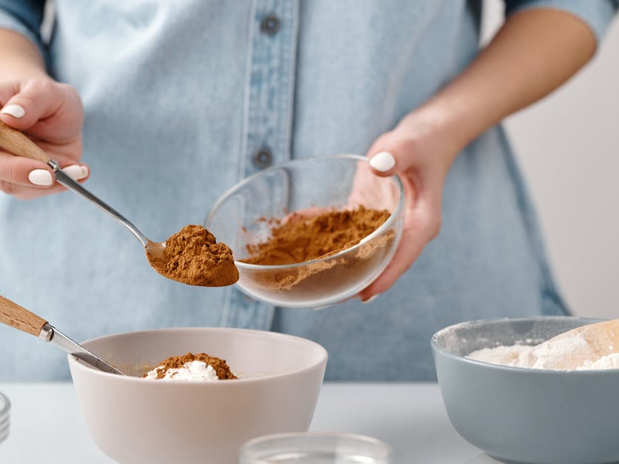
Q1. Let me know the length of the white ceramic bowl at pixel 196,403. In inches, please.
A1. I'd put the white ceramic bowl at pixel 196,403 at 4.8 inches.

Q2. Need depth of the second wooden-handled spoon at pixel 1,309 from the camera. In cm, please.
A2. Depth: 69.2 centimetres.

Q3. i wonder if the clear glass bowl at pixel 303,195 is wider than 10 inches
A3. No

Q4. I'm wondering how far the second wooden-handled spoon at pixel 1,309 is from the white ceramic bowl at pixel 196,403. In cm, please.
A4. They're about 11.8 centimetres apart.

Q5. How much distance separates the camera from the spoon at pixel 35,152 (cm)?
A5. 77.0 centimetres, roughly.

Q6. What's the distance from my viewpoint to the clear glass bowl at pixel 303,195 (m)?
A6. Close to 0.844 metres.

